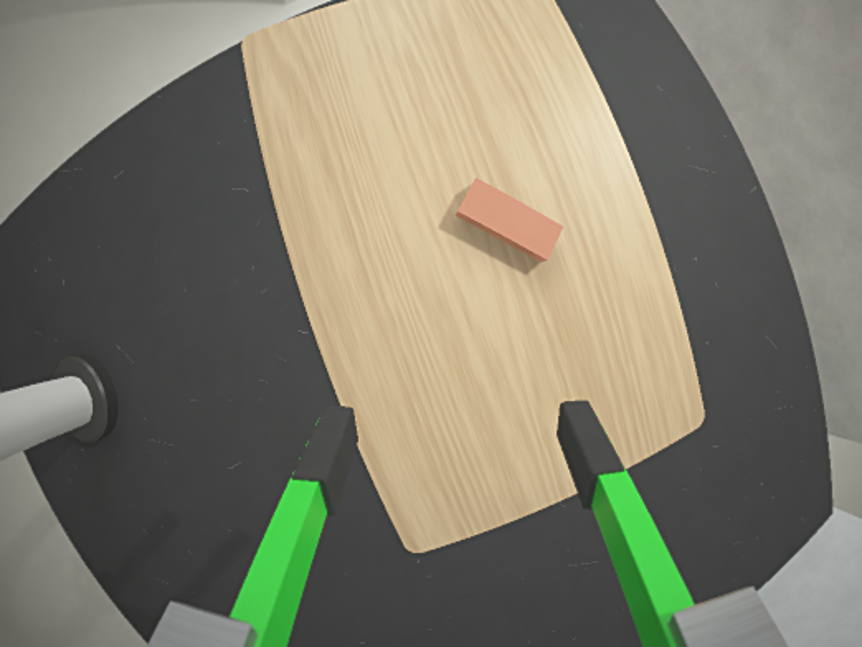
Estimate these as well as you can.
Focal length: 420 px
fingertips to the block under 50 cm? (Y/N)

Y.

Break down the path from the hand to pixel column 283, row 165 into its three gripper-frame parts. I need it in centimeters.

15.1 cm left; 8.7 cm up; 24.6 cm forward.

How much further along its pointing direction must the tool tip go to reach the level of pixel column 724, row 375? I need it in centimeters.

22.6 cm.

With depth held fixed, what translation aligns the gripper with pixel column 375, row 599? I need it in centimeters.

8.1 cm left; 31.7 cm down.

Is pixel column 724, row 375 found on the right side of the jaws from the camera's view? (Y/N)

Y.

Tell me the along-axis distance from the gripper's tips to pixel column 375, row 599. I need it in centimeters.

12.2 cm.

